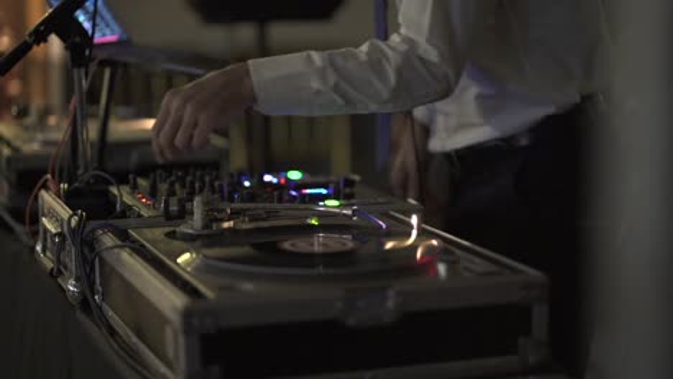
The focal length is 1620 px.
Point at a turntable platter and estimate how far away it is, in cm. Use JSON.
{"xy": [315, 253], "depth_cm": 203.5}
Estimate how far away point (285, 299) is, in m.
1.911
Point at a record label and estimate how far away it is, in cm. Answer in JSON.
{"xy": [318, 244], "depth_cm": 209.1}
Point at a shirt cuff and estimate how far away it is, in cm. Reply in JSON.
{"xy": [282, 83], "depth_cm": 233.1}
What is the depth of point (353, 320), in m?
1.942
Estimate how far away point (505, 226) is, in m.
2.690
